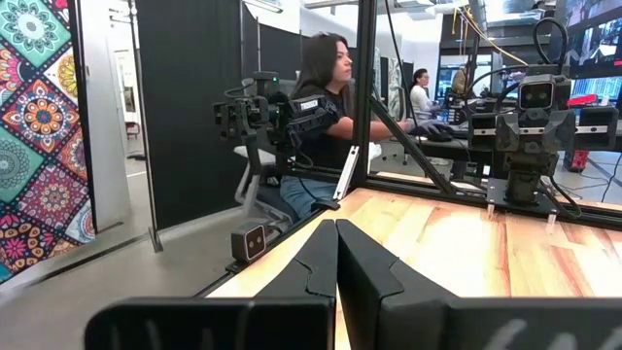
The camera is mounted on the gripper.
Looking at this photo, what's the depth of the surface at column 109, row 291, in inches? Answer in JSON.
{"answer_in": 69.5}
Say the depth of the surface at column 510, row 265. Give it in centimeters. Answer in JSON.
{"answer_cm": 45.5}
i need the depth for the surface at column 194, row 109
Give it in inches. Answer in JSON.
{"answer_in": 91.4}
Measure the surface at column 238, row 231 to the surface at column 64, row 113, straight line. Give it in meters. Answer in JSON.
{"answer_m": 1.996}
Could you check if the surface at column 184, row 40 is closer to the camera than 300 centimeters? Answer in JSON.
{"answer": true}
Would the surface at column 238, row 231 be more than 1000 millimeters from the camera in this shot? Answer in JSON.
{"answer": false}
